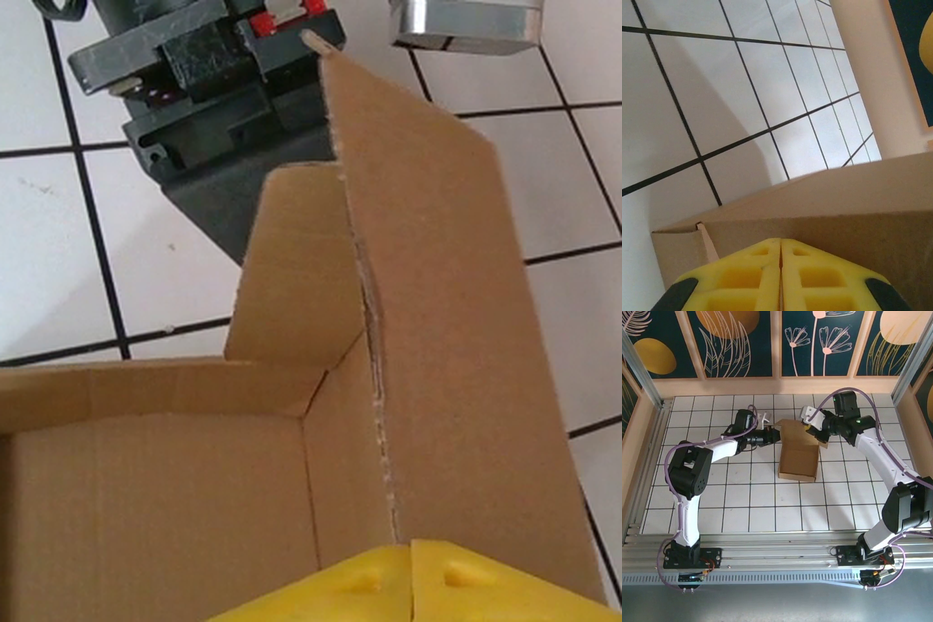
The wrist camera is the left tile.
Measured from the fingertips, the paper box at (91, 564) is 22.9 cm away.
